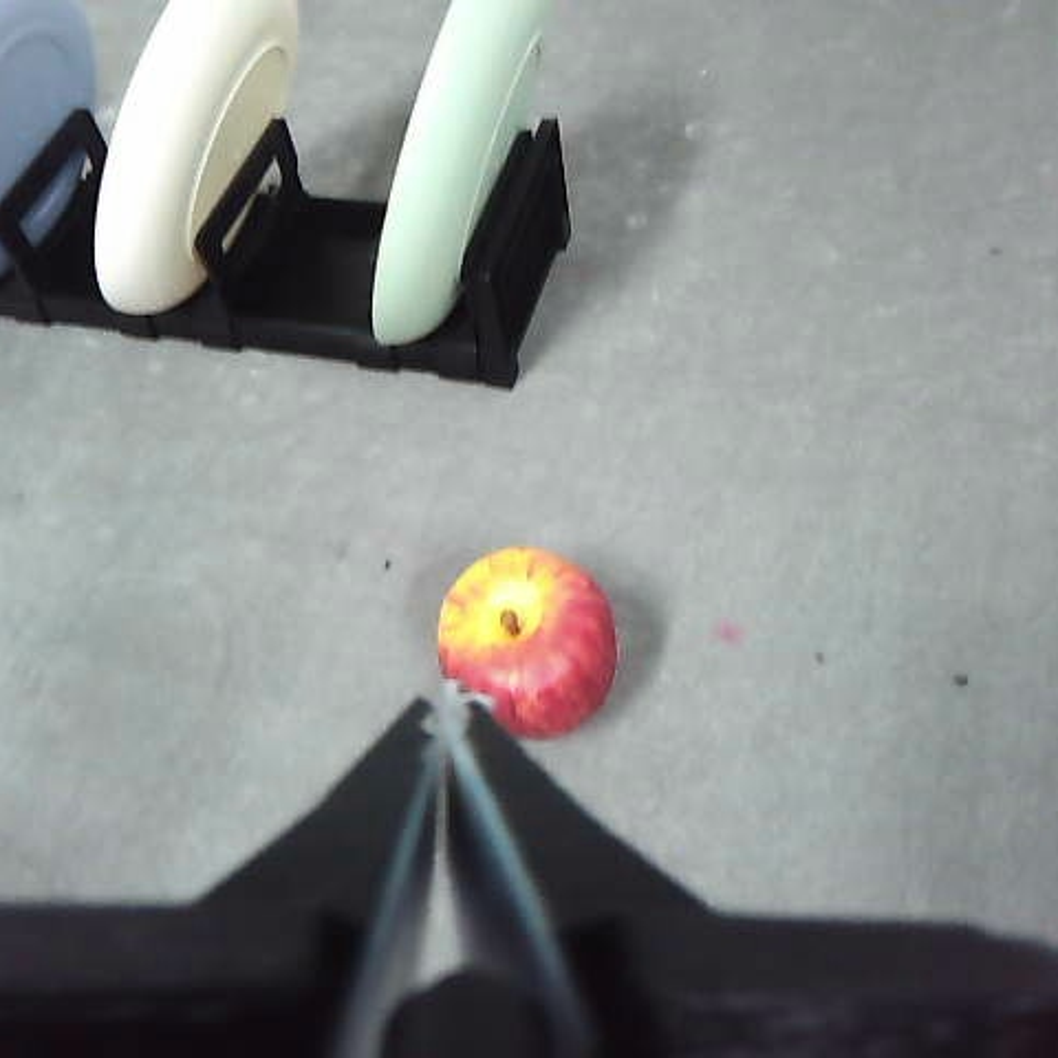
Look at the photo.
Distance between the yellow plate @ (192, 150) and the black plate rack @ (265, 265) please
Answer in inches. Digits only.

5.6

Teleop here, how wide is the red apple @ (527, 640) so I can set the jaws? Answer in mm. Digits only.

73

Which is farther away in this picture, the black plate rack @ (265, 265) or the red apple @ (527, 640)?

black plate rack

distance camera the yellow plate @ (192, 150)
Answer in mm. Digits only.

448

